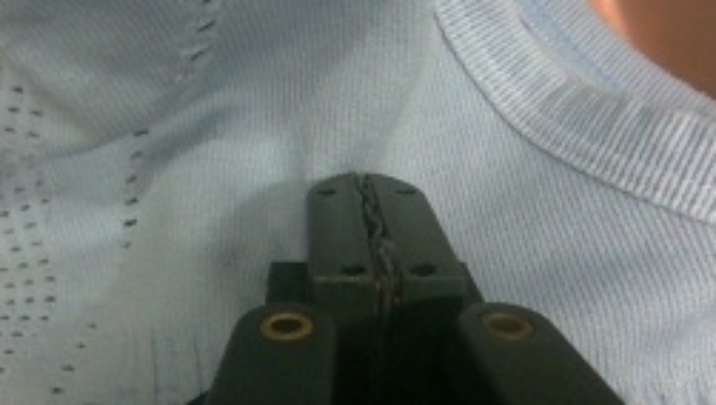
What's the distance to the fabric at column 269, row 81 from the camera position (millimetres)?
112

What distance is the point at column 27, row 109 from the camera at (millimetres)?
103

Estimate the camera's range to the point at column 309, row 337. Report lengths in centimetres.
6.8

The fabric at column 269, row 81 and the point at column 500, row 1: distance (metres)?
0.048

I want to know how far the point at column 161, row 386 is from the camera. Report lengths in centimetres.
10.0

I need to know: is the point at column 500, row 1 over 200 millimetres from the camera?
no

